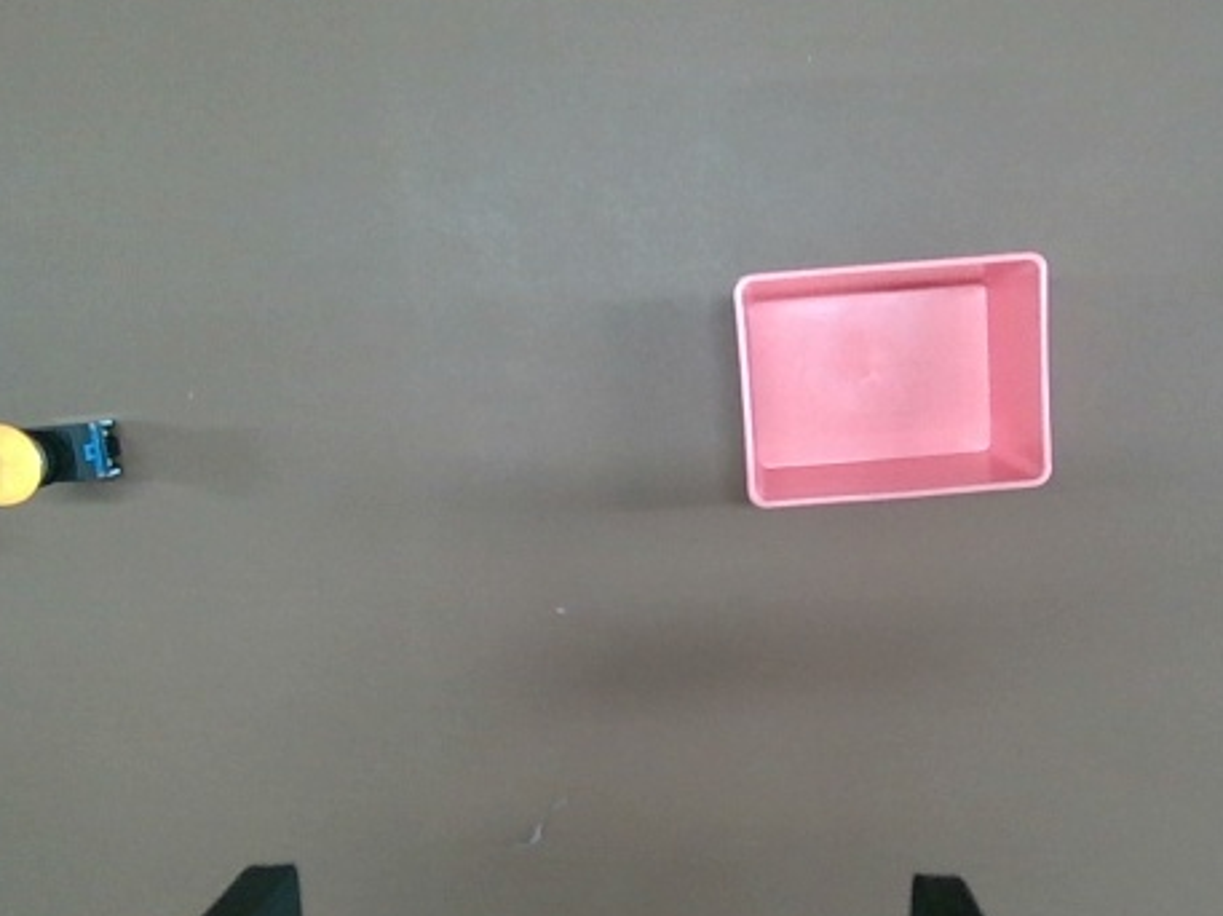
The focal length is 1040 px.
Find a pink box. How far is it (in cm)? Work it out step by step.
Pixel: (889, 387)
Edge pixels: (743, 392), (1048, 369)
Apparent size = √((1048 − 743)² + (392 − 369)²) = 306 px
Physical size ≈ 15.4 cm
Distance from the camera = focal length × physical size ÷ apparent size = 1040 × 15.4 ÷ 306 = 52.3 cm
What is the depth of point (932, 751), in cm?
59.1
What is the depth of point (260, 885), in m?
0.139
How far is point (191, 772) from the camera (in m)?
0.593
